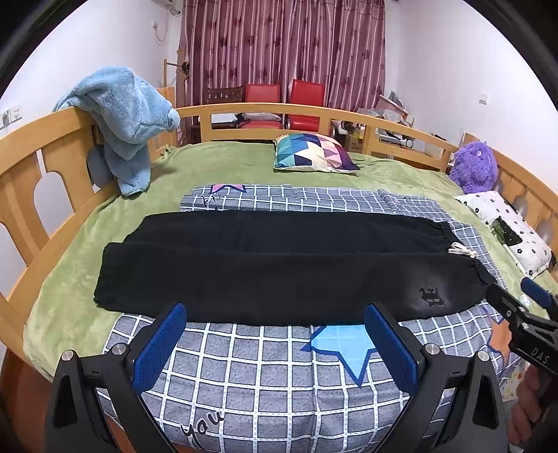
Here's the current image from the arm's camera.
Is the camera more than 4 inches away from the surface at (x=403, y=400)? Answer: yes
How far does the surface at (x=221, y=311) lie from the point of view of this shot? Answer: 12.9 inches from the camera.
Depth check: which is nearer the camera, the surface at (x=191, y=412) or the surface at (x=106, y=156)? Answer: the surface at (x=191, y=412)
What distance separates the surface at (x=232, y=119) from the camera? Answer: The depth is 68.5 inches.
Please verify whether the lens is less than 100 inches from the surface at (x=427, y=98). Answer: yes
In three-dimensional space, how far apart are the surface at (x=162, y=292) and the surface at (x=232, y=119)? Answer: About 73.9 inches, straight-line.
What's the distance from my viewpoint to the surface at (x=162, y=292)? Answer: About 13.3 inches from the camera.
